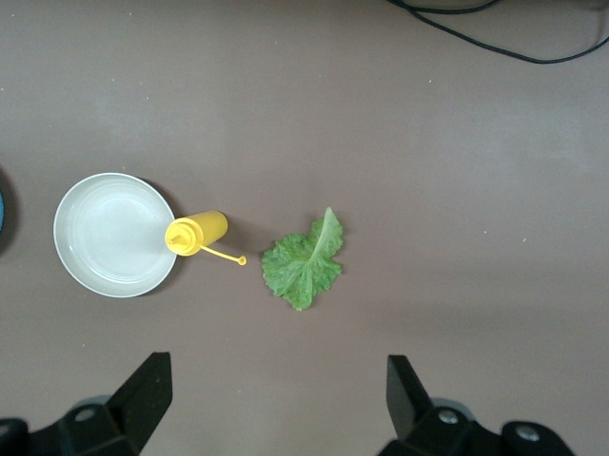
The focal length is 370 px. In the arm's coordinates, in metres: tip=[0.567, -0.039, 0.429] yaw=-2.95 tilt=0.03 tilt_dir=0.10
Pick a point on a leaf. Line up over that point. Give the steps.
Leaf: pixel (301, 270)
Going straight down, the gripper lands at: (304, 236)
Error right in the image: about -0.007 m
Error up in the image: about -0.052 m
Image right, in the arm's axes = (cos(yaw), sin(yaw)) = (cos(-2.95), sin(-2.95)) = (-0.982, -0.190)
Image up, in the arm's axes = (-sin(yaw), cos(yaw)) = (0.190, -0.982)
Move = error right * image right + error up * image up = -0.007 * (-0.982, -0.190) + (-0.052) * (0.190, -0.982) = (-0.003, 0.052) m
Target = tip + move = (0.567, -0.039) + (-0.003, 0.052) = (0.564, 0.013) m
Distance to move = sqrt((-0.003)^2 + 0.052^2) = 0.052 m
Lined up before the move (within 0.02 m)? 0.052 >= 0.02, so no
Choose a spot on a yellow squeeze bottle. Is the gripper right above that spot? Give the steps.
Yellow squeeze bottle: pixel (188, 235)
Going straight down, the gripper lands at: (304, 236)
Error right in the image: about -0.135 m
Error up in the image: about 0.024 m
Image right, in the arm's axes = (cos(yaw), sin(yaw)) = (cos(-2.95), sin(-2.95)) = (-0.982, -0.190)
Image up, in the arm's axes = (-sin(yaw), cos(yaw)) = (0.190, -0.982)
Move = error right * image right + error up * image up = -0.135 * (-0.982, -0.190) + 0.024 * (0.190, -0.982) = (0.137, 0.002) m
Target = tip + move = (0.567, -0.039) + (0.137, 0.002) = (0.704, -0.037) m
Distance to move = sqrt(0.137^2 + 0.002^2) = 0.137 m
Lined up (within 0.02 m)? 0.137 >= 0.02, so no
